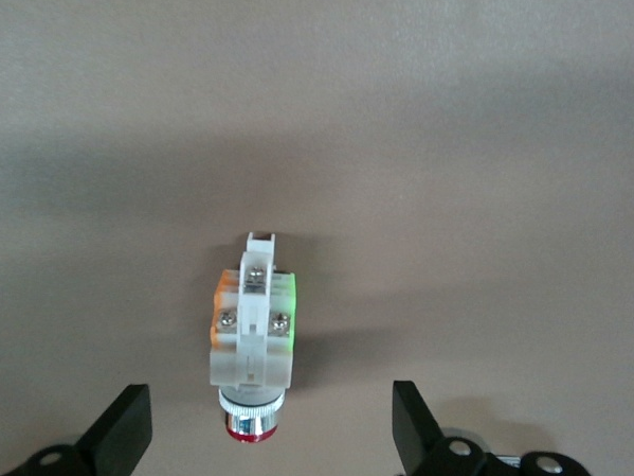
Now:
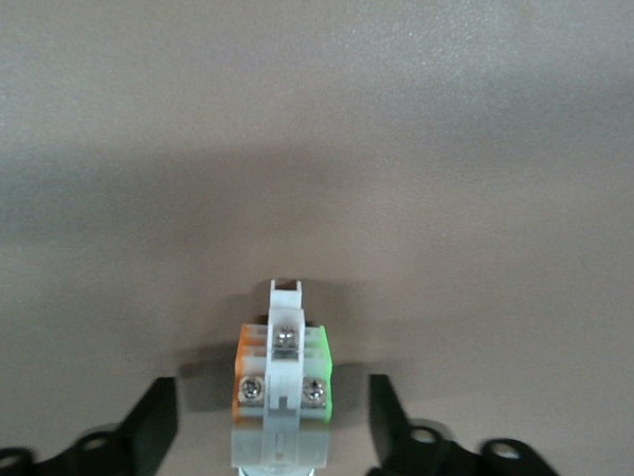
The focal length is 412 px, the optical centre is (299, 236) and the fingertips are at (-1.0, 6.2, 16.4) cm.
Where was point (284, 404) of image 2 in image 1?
[253, 330]
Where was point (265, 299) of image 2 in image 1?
[243, 248]
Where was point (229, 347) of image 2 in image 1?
[212, 290]
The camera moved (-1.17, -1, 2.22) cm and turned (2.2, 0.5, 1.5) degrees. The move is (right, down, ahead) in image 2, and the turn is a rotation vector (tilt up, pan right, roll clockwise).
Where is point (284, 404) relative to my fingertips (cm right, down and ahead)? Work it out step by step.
Same point in image 1: (253, 330)
Lens distortion: small
Without the rotation = (253, 330) rotated by (-2.2, -0.5, -1.5) degrees = (252, 348)
Shift in y = 348 − 404 = -56 px
Pixels from centre = 348 − 236 = 112 px
Depth = (focal length × move down − pixels from centre × move ahead) / shift = (412 × (-1) − 112 × 2.22) / (-56) = (-412 − 248.64) / (-56) = -660.64 / (-56) = 11.8 cm
Right of the camera = (x − centre x) × depth / focal length = (284 − 299) × 11.8 / 412 = -0.4 cm
Down from the camera = (y − centre y) × depth / focal length = (404 − 236) × 11.8 / 412 = 4.8 cm
From the fingertips = (right, down, depth) − fingertips = (-0.4, 4.8, 11.8) − (-1.0, 6.2, 16.4) = (0.6, -1.4, -4.6) cm
Between the fingers? maybe
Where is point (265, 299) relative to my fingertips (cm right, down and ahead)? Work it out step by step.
Same point in image 1: (243, 248)
Lens distortion: small
Without the rotation = (243, 248) rotated by (-2.2, -0.5, -1.5) degrees = (240, 265)
Shift in y = 265 − 299 = -34 px
Pixels from centre = 265 − 236 = 29 px
Depth = (focal length × move down − pixels from centre × move ahead) / shift = (412 × (-1) − 29 × 2.22) / (-34) = (-412 − 64.38) / (-34) = -476.38 / (-34) = 14.0 cm
Right of the camera = (x − centre x) × depth / focal length = (265 − 299) × 14.0 / 412 = -1.2 cm
Down from the camera = (y − centre y) × depth / focal length = (299 − 236) × 14.0 / 412 = 2.1 cm
From the fingertips = (right, down, depth) − fingertips = (-1.2, 2.1, 14.0) − (-1.0, 6.2, 16.4) = (-0.2, -4.1, -2.4) cm
Between the fingers? no
